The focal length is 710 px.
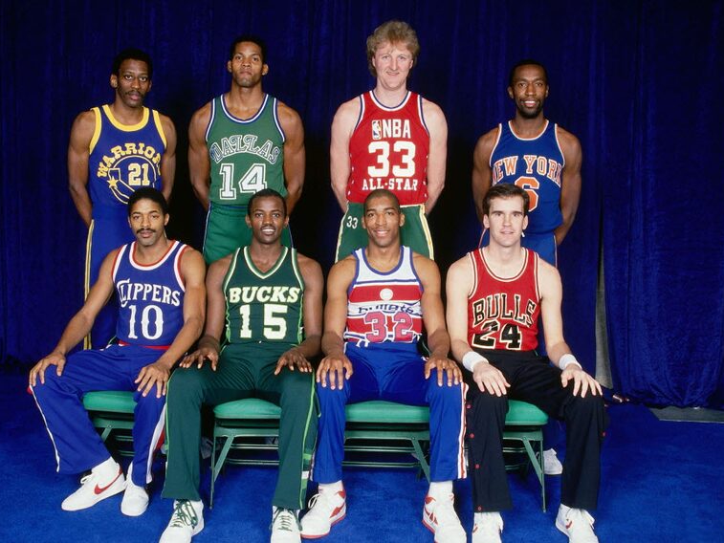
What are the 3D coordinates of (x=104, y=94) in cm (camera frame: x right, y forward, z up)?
(-162, 446, 111)

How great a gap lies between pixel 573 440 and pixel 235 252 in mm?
1585

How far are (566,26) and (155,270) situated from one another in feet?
8.77

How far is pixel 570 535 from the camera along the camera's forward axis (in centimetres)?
248

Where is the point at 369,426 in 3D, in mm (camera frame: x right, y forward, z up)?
(30, 2845, -619)

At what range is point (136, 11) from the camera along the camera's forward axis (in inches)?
171

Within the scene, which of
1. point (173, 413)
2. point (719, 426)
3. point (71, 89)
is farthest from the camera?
point (71, 89)

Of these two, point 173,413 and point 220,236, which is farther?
point 220,236

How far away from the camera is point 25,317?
4.69 meters

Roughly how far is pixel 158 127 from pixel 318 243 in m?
1.22

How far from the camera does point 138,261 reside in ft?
10.1

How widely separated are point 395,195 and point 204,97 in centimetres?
171

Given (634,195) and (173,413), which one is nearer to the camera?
(173,413)

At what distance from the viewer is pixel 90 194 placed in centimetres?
355

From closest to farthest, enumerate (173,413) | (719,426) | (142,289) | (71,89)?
1. (173,413)
2. (142,289)
3. (719,426)
4. (71,89)

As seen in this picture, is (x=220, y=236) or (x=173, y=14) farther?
(x=173, y=14)

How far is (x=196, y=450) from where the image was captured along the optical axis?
255cm

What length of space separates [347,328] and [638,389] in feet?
6.80

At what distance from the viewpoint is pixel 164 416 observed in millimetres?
2661

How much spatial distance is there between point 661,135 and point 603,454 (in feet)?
6.12

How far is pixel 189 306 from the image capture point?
9.81 ft

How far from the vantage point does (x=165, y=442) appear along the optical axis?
274 cm

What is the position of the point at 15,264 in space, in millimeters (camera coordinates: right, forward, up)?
(-2280, 4664, 47)
